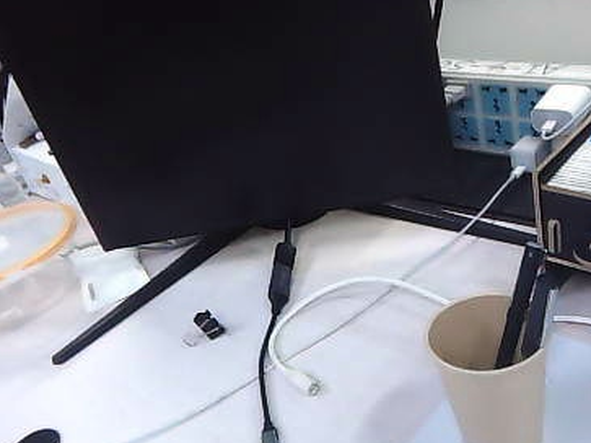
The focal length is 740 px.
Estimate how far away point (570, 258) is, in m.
0.56
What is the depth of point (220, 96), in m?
0.65
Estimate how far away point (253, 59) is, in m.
0.62
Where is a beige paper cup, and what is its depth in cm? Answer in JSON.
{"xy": [497, 401], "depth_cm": 44.5}
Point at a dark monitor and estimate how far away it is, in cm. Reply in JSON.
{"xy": [218, 49], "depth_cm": 61.8}
